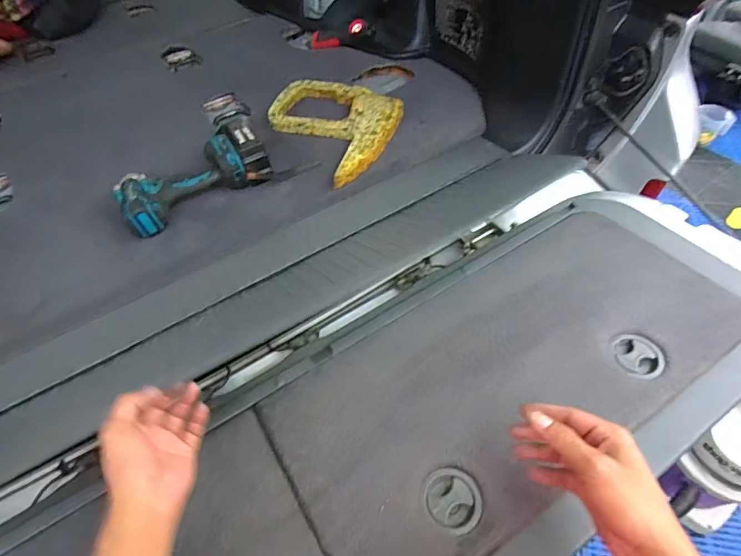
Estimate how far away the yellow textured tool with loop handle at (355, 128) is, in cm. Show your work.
Opposite edges: (295, 80), (377, 159)
Physical span: about 22.1 cm
Apparent span = sqrt((377 - 295)^2 + (159 - 80)^2) = 114 px
Focal length: about 430 px
Depth = focal length * physical span / apparent span = 430 * 22.1 / 114 = 83.4 cm
